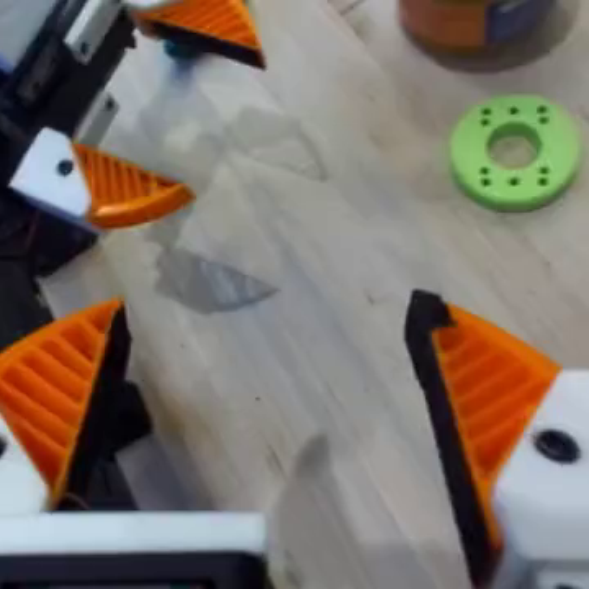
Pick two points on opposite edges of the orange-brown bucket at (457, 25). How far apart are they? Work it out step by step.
True size ≈ 9.4 cm
Edges: (404, 26), (534, 26)
Size in pixels = 534 - 404 = 130 px
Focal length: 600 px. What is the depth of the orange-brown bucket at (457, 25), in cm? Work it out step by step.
Distance = focal length × true size / size in pixels = 600 × 9.4 / 130 = 43.4 cm
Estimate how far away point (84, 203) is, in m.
0.325
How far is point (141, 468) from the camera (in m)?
0.468
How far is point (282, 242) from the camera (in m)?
0.486
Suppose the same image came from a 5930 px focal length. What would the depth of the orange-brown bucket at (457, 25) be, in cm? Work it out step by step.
Distance = focal length × true size / size in pixels = 5930 × 9.4 / 130 = 428.8 cm
